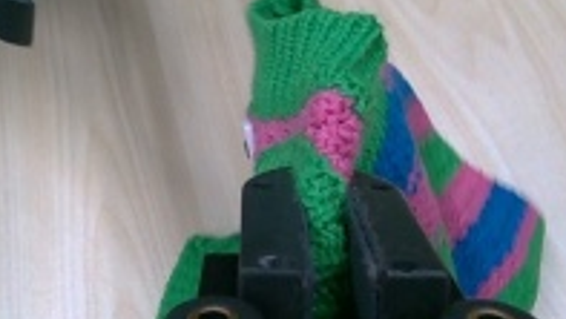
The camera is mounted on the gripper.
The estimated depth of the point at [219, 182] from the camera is 260 mm.
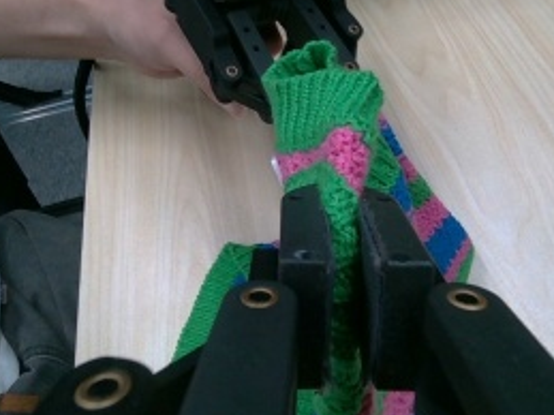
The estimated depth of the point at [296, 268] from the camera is 75 mm.
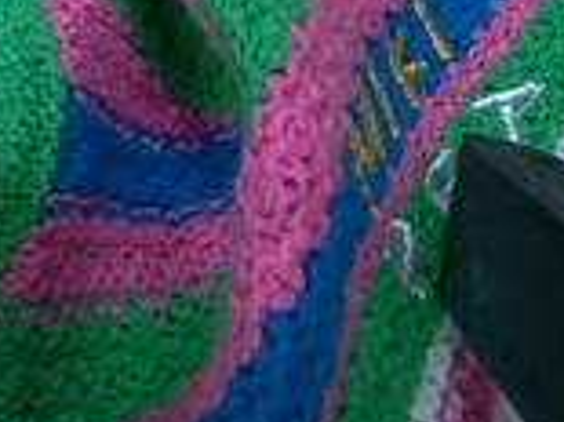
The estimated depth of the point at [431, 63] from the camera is 99 mm.
